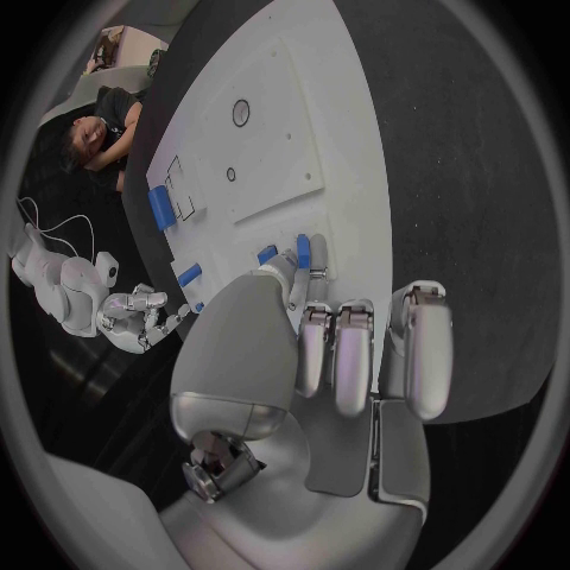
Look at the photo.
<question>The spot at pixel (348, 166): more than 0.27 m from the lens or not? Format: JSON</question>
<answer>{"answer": false}</answer>
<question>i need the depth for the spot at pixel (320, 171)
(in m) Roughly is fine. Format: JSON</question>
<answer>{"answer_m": 0.11}</answer>
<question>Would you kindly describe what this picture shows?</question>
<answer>A silver robotic hand reaches over a white work surface with a holed board and several blue pieces, while another robot hand and a person in dark clothing are visible on the left.</answer>
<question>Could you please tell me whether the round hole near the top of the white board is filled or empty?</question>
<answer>The round hole near the top of the white board is empty.</answer>
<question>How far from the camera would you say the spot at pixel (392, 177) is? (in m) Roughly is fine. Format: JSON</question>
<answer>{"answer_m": 0.10}</answer>
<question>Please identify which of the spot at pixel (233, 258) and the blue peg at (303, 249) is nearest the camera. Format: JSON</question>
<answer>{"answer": "blue peg at (303, 249)"}</answer>
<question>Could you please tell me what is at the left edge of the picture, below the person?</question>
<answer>It is a white robotic arm with a silver, jointed hand.</answer>
